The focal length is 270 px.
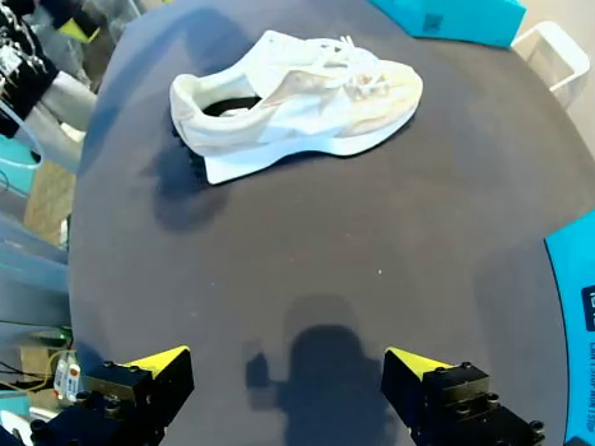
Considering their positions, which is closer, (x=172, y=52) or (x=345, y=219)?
(x=345, y=219)

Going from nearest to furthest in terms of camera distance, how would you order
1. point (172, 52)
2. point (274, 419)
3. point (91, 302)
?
point (274, 419), point (91, 302), point (172, 52)

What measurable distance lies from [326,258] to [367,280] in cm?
4.6

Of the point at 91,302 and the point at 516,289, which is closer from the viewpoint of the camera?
the point at 516,289

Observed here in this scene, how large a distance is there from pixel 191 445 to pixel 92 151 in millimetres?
473

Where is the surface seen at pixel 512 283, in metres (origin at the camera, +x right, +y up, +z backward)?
(0.248, -0.060, -0.229)

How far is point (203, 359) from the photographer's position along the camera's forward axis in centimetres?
23.2

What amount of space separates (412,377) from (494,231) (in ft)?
0.837

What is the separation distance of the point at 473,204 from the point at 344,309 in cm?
19.4

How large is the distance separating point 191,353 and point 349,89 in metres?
0.307

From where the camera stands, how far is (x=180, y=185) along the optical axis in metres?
0.305

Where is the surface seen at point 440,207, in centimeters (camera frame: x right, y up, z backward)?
(15.7, 2.1, -26.7)

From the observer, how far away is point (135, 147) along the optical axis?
0.341 metres

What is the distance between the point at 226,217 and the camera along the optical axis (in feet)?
0.930

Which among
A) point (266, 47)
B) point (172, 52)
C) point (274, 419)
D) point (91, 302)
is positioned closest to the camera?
point (274, 419)

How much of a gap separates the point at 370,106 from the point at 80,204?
42.5 centimetres

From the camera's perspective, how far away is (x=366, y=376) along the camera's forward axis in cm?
21.5

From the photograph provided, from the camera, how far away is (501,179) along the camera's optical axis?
0.273 meters

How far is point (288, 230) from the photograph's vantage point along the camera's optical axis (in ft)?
0.892

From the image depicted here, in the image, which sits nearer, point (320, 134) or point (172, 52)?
point (320, 134)

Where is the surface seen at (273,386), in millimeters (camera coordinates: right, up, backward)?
(-22, -154, -219)

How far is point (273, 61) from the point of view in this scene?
25.0cm

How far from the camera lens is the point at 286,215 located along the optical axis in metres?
0.278
